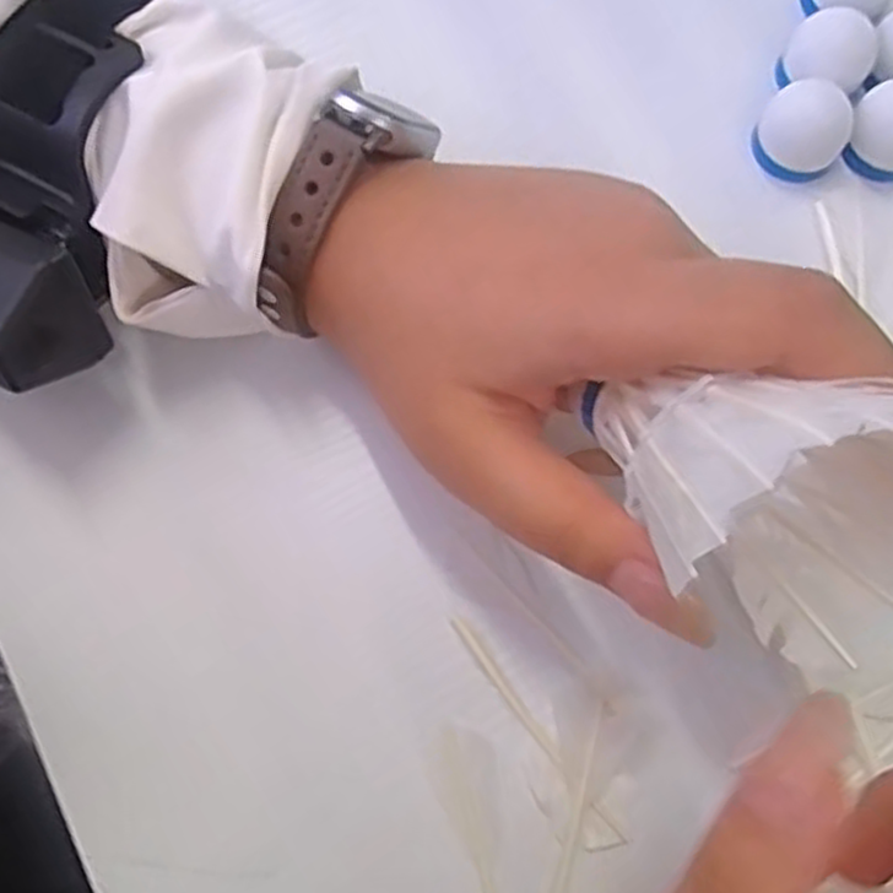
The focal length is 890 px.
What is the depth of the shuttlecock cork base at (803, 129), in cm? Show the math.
Edges: (803, 79), (802, 182)
True size ≈ 3.1 cm
Apparent size = √((803 - 802)² + (182 - 79)²) = 103 px
Distance = focal length · true size / apparent size = 890 · 3.1 / 103 = 26.8 cm
